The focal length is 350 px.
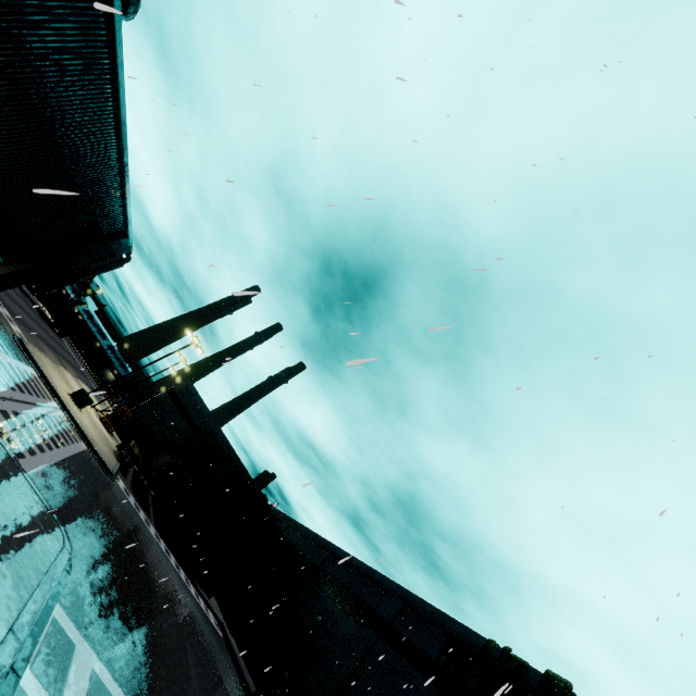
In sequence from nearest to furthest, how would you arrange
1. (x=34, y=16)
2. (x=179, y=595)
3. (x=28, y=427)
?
(x=34, y=16) < (x=28, y=427) < (x=179, y=595)

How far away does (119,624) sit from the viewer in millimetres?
9992

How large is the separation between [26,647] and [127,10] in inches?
648

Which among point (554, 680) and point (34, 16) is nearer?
point (34, 16)

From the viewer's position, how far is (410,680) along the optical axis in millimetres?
19484

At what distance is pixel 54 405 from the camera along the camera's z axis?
820 inches

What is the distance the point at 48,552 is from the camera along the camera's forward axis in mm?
7930

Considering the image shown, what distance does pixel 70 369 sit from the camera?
144 feet

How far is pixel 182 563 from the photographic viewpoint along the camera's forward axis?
28.4 meters

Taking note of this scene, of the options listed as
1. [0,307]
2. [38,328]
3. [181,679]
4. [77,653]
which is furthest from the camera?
[38,328]

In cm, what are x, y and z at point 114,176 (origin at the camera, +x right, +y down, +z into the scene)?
(-466, -342, 696)

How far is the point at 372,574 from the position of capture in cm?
2800

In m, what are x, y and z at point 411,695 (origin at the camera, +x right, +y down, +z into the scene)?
(3.43, 18.74, 18.77)

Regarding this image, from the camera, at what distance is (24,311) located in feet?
118

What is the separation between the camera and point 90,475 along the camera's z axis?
718 inches

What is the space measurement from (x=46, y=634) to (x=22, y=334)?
27130 millimetres

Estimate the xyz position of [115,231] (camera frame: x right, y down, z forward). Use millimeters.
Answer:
(-5864, -2953, 8789)

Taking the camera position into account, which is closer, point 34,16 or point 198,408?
point 34,16

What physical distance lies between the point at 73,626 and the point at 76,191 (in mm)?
9245

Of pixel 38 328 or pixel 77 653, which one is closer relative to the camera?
pixel 77 653

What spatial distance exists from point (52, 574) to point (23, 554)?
0.92 meters

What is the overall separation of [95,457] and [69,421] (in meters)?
2.76

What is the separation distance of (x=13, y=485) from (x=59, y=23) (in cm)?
953
